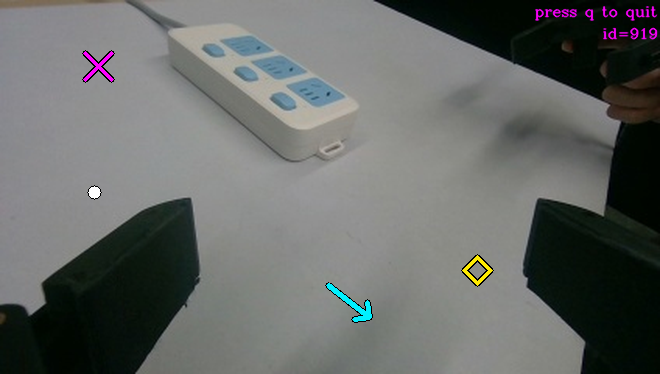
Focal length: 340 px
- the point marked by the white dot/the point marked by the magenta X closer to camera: the point marked by the white dot
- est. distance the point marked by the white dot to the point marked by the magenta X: 5.7 inches
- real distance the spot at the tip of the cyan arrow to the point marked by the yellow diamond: 3.2 inches
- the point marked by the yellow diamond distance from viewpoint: 8.1 inches
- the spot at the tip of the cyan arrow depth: 6.6 inches
